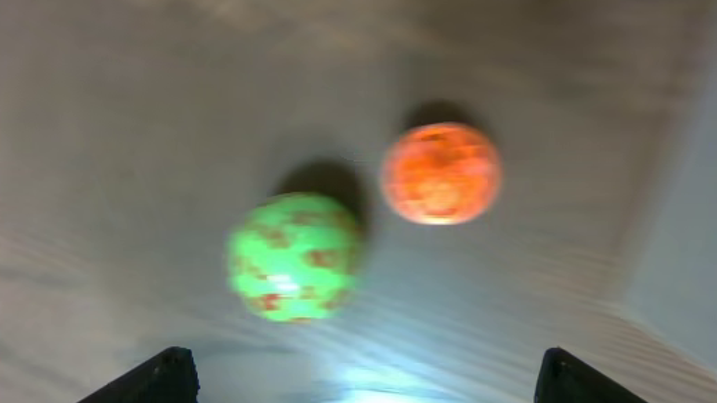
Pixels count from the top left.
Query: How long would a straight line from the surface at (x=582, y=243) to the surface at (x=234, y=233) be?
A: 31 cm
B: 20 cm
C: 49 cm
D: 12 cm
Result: B
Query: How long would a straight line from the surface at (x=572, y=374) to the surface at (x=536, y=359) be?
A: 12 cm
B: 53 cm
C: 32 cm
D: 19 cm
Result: D
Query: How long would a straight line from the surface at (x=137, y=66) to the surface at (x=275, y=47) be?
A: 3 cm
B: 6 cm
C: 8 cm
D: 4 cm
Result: C
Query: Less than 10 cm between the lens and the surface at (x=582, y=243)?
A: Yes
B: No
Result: B
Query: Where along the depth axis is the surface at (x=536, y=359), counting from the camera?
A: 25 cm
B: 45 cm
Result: A
